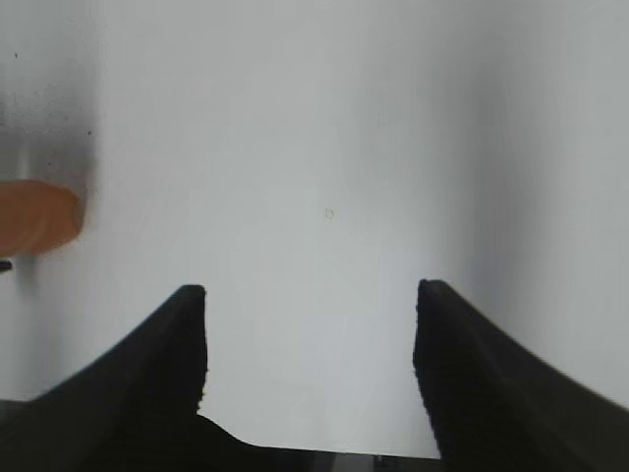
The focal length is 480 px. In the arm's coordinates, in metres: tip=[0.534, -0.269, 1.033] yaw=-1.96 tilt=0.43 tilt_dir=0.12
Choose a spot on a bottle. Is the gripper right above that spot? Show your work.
Bottle: at (37, 214)
Where the gripper would land: (377, 233)
Offset right in the picture ≈ -0.247 m
Offset up in the picture ≈ 0.014 m
Picture right, in the arm's axes = (cos(yaw), sin(yaw)) = (cos(-1.96), sin(-1.96)) = (-0.379, -0.925)
Picture up, in the arm's axes = (-sin(yaw), cos(yaw)) = (0.925, -0.379)
Move = offset right · picture right + offset up · picture up = -0.247 · (-0.379, -0.925) + 0.014 · (0.925, -0.379) = (0.107, 0.223) m
New position = tip + move = (0.534, -0.269) + (0.107, 0.223) = (0.641, -0.046) m
Length of the move = √(0.107² + 0.223²) = 0.247 m
Lined up (within 0.02 m)? 0.247 ≥ 0.02, so no
